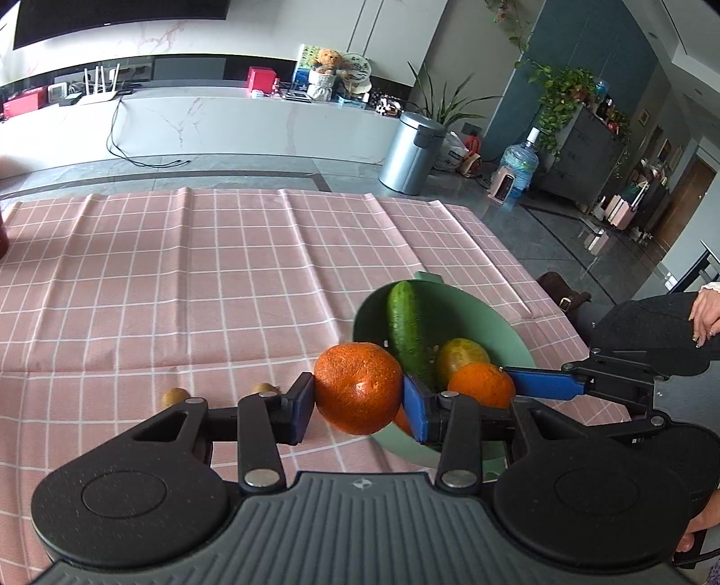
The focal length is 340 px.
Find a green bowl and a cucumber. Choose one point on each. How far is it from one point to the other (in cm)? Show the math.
Green bowl: at (451, 313), depth ≈ 36.6 cm
Cucumber: at (408, 348), depth ≈ 29.7 cm
Offset across the image ≈ 6.4 cm
Depth offset = 36.6 - 29.7 = 6.9 cm
Total distance = sqrt(offset across the image^2 + depth offset^2) = sqrt(6.4^2 + 6.9^2) = 9.4 cm
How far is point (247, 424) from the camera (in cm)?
8.2
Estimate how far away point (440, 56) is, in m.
1.679
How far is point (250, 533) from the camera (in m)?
0.044
